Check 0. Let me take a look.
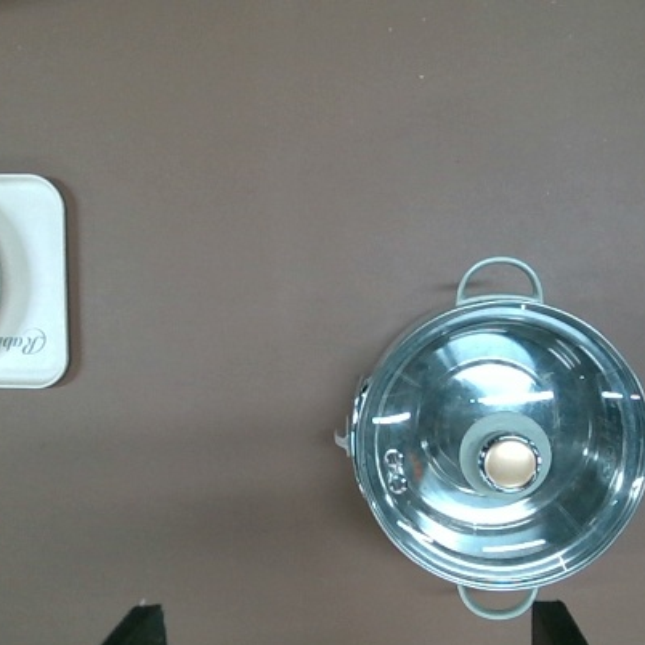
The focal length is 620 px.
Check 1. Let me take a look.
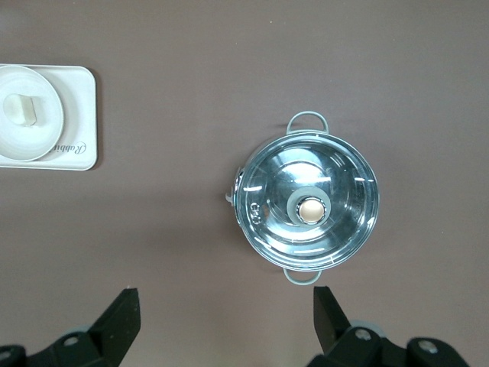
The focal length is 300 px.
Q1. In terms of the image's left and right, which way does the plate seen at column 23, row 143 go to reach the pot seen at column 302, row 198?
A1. Right

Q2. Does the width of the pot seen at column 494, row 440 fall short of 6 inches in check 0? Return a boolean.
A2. False

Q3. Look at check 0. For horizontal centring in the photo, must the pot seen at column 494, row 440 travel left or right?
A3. Left

